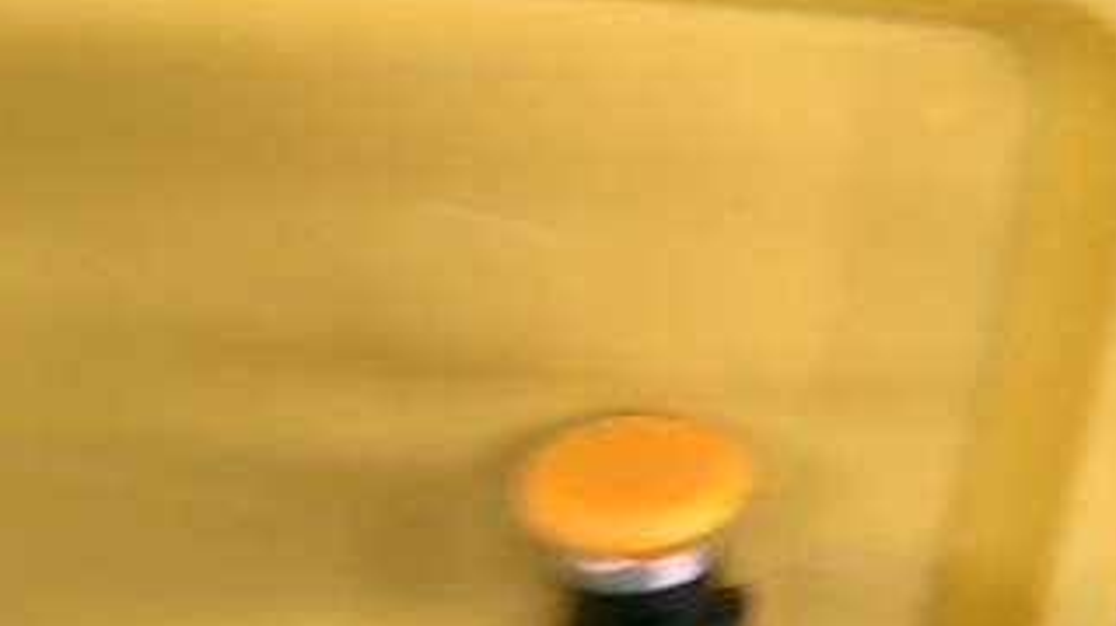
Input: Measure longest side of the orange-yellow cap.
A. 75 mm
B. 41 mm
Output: B
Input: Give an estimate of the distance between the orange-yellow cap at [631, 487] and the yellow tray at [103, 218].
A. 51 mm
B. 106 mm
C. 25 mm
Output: B
